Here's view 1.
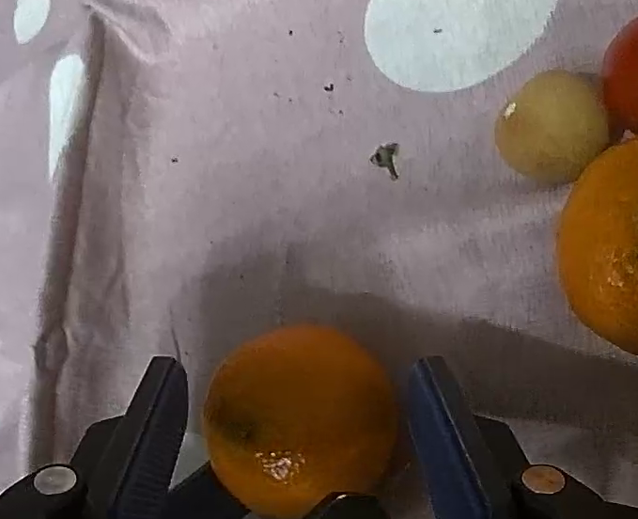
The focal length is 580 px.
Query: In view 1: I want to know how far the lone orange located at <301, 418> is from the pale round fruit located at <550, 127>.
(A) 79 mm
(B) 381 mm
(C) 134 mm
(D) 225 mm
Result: A
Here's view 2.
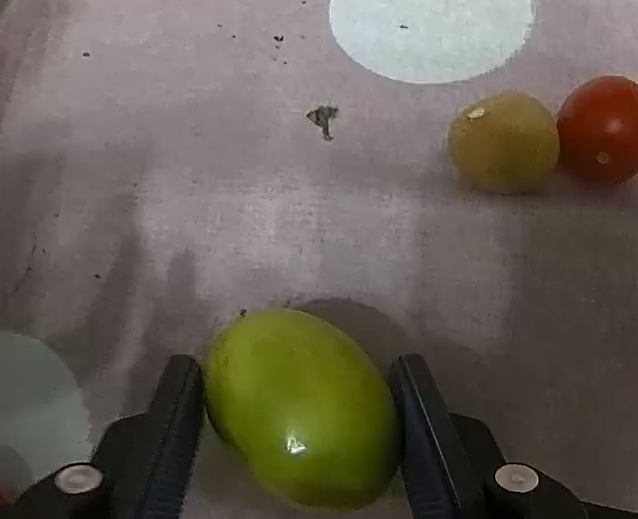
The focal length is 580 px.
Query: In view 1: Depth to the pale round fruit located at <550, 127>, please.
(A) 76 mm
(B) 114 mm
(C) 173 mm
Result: B
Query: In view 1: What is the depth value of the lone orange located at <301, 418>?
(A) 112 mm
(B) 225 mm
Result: A
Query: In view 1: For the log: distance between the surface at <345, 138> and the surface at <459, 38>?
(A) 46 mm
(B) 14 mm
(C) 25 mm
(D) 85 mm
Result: A
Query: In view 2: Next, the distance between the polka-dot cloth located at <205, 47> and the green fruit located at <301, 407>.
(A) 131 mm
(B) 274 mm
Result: A
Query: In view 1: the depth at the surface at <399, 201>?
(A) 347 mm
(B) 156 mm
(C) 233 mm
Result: B
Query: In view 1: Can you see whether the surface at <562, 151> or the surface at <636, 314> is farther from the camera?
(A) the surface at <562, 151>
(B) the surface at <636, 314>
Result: A
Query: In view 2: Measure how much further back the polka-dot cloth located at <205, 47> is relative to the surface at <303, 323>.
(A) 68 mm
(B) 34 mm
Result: A
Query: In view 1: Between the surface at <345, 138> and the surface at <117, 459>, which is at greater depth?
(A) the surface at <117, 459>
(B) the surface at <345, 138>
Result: B
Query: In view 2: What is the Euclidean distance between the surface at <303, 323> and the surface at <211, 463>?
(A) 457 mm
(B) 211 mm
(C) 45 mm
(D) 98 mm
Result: C
